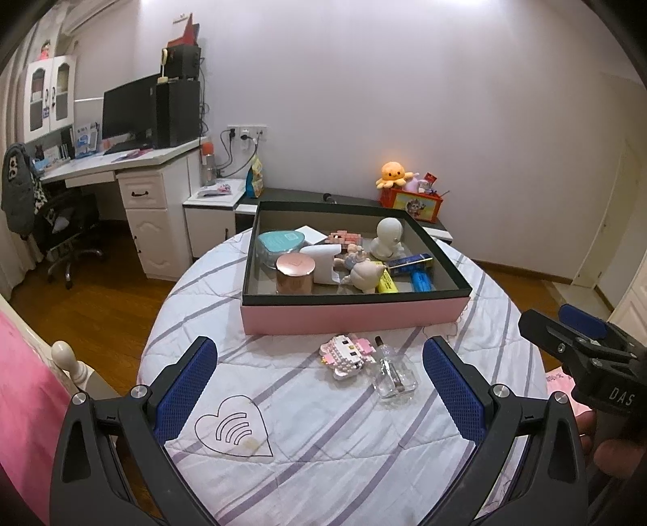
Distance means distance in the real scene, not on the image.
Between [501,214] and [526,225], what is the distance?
1.129ft

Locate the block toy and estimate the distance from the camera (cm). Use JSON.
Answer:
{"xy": [346, 355], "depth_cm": 22.6}

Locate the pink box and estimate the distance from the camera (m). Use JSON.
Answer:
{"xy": [352, 318], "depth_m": 0.266}

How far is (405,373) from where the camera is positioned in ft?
0.783

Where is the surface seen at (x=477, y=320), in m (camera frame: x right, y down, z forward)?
(0.237, 0.081, 0.309)

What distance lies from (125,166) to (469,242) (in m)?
2.247

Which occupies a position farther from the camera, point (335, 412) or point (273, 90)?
point (273, 90)

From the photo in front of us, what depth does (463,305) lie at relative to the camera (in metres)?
0.290

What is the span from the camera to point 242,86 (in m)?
1.110

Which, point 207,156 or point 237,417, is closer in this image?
point 237,417

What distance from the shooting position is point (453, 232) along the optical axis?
1620 mm

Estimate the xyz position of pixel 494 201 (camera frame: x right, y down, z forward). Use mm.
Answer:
(1292, -475, 1446)

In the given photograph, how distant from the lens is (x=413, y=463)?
15.6 cm

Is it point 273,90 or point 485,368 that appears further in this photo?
point 273,90

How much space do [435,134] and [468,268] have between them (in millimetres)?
1221

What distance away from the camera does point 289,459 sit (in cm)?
15.8

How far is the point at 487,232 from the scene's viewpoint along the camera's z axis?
1597 mm

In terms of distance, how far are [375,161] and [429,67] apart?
0.716 metres

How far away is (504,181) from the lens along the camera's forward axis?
1.351m
